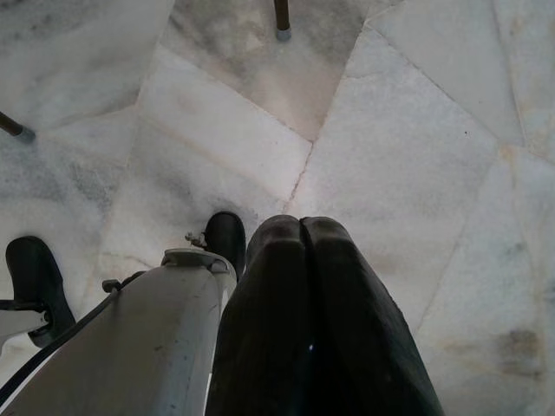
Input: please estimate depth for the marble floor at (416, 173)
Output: Roughly 64.9 centimetres.
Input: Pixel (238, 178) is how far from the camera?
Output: Maybe 62.2 centimetres.
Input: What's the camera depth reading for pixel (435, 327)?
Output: 67.6 centimetres or so.
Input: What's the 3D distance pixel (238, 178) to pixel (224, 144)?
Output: Estimated: 6.4 centimetres.
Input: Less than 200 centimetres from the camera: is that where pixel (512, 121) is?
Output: Yes.
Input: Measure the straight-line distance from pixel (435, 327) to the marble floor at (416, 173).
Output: Roughly 29.9 centimetres in a straight line.
